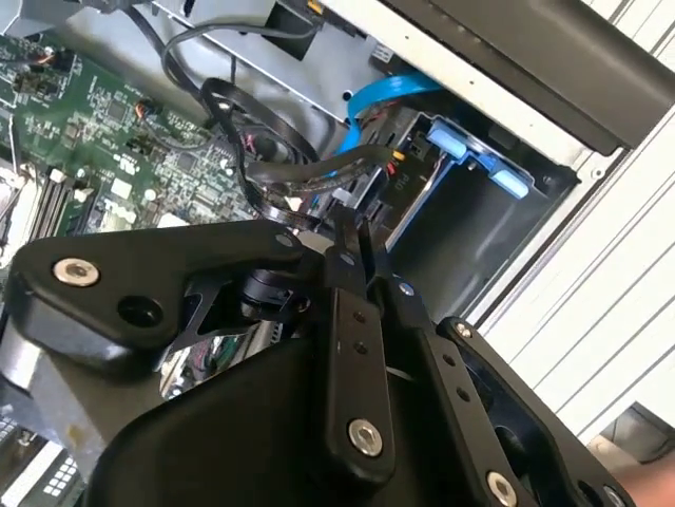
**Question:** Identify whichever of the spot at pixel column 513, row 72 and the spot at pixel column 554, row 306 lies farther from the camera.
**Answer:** The spot at pixel column 554, row 306.

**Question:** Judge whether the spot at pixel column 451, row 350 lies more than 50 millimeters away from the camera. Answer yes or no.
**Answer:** Yes.

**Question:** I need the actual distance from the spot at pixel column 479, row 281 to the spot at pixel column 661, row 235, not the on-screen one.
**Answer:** Roughly 249 millimeters.

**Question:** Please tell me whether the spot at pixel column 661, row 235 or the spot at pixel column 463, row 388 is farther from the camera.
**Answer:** The spot at pixel column 661, row 235.

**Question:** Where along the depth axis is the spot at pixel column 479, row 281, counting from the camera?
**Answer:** Roughly 200 millimeters.

